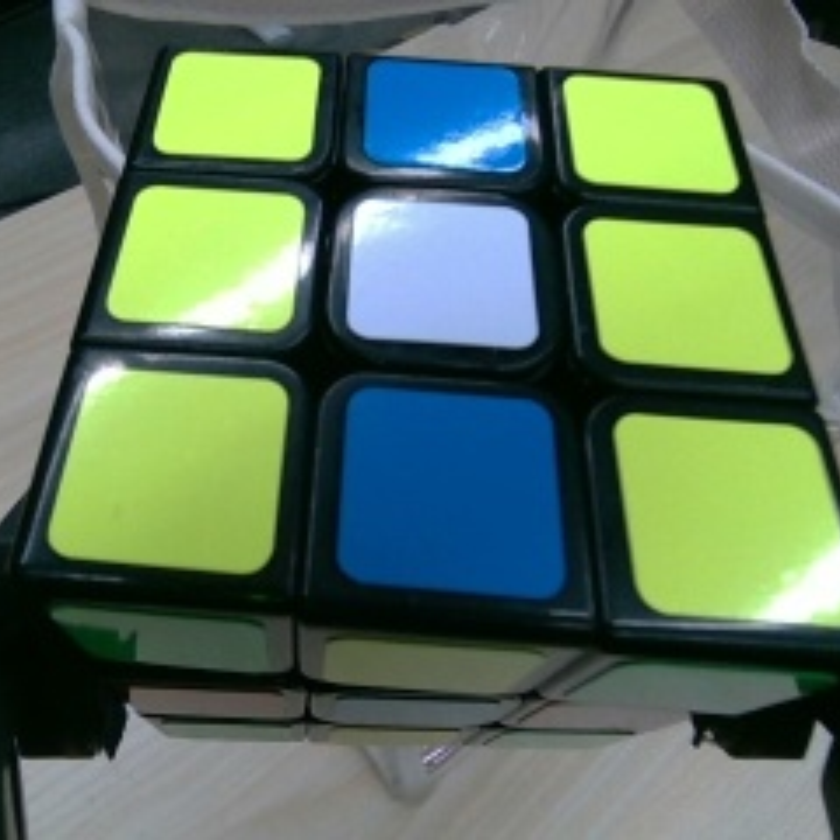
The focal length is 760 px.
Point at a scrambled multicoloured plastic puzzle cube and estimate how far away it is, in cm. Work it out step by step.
Position in the image: (439, 509)
Edges: (64, 387), (815, 417)
Span in pixels = √((815 − 64)² + (417 − 387)²) = 752 px
Actual span ≈ 7.1 cm
Depth = focal length × actual span ÷ span in pixels = 760 × 7.1 ÷ 752 = 7.2 cm
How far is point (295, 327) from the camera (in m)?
0.075
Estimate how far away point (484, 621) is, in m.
0.062
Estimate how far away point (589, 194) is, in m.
0.083
